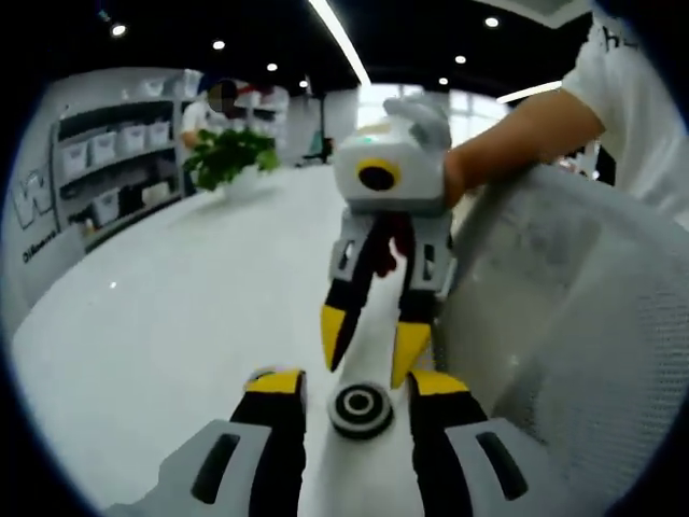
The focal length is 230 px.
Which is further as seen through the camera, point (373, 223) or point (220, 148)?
point (220, 148)

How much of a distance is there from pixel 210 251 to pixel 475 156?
0.458 meters

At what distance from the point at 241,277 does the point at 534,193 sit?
14.83 inches

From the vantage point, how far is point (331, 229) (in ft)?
1.486

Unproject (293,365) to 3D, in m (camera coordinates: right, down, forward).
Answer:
(-0.051, 0.087, 0.179)

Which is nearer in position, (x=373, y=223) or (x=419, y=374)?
(x=419, y=374)

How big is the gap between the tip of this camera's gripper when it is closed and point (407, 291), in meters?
0.061

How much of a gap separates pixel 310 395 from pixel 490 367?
5.72 inches

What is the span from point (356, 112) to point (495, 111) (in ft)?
10.520

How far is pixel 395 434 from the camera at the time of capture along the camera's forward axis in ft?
0.407

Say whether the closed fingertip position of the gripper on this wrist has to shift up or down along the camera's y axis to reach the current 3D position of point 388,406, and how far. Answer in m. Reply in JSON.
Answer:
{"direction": "down", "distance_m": 0.035}

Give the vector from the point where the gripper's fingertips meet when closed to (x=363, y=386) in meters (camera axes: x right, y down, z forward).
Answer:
(0.004, 0.026, 0.028)

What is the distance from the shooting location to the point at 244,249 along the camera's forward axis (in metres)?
0.387

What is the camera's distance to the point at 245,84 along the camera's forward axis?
8.669 ft

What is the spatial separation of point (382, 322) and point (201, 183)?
2.613ft

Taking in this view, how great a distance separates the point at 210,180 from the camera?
2.158 ft

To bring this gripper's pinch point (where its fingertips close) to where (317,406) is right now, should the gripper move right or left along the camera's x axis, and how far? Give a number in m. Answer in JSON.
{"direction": "left", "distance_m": 0.030}

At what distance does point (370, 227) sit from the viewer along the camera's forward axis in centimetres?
17.6

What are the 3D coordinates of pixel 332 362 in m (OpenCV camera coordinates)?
(-0.015, 0.071, 0.156)

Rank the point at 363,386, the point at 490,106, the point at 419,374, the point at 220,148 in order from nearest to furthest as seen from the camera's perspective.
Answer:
the point at 419,374 < the point at 363,386 < the point at 220,148 < the point at 490,106

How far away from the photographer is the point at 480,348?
0.551 feet

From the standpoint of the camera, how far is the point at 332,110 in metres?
4.255

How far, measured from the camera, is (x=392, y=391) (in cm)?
15.6

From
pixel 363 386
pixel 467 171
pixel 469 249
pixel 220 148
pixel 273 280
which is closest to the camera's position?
pixel 363 386

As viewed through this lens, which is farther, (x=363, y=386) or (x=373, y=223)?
(x=373, y=223)

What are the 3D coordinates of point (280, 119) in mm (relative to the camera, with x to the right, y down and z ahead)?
(-1366, -2747, 3550)

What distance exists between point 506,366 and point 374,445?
113mm
